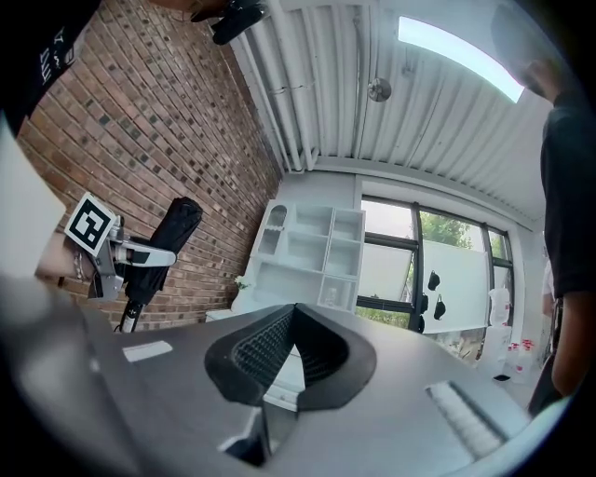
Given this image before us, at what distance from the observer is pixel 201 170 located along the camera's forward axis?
753mm

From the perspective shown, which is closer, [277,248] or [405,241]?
[277,248]

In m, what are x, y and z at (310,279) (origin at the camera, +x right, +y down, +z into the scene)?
(0.139, 0.447, 1.387)

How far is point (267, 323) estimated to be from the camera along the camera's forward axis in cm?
7.7

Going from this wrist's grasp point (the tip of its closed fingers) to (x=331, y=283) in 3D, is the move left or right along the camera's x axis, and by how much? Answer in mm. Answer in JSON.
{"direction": "right", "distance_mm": 340}

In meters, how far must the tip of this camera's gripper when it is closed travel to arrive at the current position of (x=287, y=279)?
1.39

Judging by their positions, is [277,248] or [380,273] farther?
[380,273]

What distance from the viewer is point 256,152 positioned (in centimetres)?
125.7

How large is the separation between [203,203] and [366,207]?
6.713ft

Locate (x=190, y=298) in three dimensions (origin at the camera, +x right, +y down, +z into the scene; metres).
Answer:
(-0.751, 0.442, 0.804)

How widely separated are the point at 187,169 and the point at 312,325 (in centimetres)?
98.0

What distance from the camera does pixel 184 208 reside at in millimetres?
215

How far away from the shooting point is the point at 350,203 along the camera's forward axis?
165.3 centimetres

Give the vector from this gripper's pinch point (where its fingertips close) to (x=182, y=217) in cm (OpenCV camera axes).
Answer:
(-20.0, -8.7, 10.7)

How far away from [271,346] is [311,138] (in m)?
2.11

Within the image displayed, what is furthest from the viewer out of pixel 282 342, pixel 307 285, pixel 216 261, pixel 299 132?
pixel 299 132

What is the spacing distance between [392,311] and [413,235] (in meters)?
1.09

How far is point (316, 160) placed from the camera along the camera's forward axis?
5.756 ft

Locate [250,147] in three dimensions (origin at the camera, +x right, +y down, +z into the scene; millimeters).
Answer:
(-435, -822, 1145)

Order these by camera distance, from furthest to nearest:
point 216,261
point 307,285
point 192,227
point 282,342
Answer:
point 307,285
point 216,261
point 192,227
point 282,342

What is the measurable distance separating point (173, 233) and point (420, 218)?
2486 mm

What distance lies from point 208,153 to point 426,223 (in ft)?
8.98

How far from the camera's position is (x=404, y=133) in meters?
1.18

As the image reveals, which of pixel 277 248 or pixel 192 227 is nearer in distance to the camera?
pixel 192 227

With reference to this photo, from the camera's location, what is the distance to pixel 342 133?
57.68 inches

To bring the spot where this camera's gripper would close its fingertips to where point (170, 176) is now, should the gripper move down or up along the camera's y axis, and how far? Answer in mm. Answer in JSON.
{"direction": "up", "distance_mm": 375}

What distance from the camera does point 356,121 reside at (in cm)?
127.4
